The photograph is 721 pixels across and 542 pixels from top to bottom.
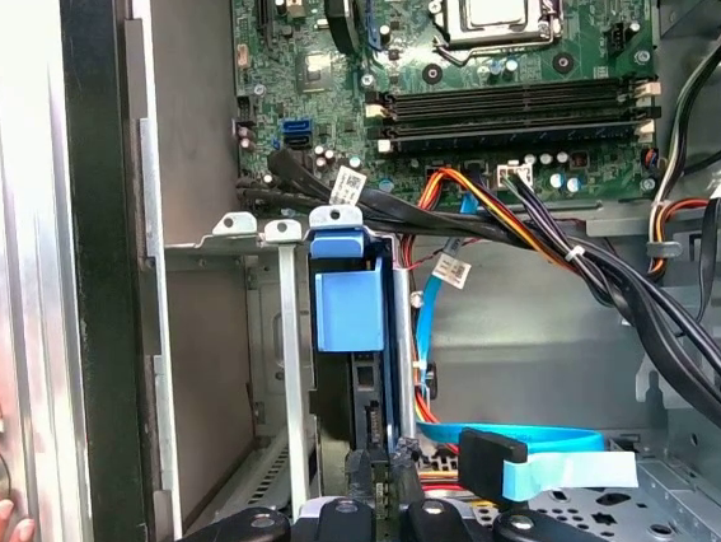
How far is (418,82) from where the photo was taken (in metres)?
0.299

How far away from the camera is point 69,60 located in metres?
0.154

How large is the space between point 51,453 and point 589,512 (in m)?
0.343

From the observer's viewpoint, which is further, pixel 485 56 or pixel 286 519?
pixel 485 56

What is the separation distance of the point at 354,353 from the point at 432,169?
150mm

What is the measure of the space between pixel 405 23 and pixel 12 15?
27.1 cm

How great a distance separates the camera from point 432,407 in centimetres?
32.0

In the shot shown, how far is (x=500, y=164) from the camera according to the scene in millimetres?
290

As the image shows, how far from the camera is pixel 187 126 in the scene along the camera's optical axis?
0.235 m

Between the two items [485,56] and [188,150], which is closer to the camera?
[188,150]

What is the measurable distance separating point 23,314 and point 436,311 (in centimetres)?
28.4

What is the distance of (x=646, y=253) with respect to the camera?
0.980 feet

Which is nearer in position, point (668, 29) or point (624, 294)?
point (624, 294)

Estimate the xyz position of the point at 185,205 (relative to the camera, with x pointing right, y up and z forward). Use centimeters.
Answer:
(-7.9, 2.9, 22.3)

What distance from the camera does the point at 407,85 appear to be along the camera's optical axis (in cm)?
30.0

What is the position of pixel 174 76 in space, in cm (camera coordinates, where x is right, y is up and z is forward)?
(-8.4, 8.7, 22.4)

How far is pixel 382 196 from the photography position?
234 millimetres

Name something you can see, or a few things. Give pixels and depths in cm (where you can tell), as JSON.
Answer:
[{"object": "disk", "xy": [347, 347], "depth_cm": 16.5}, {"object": "light blue flat cable", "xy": [541, 462]}]
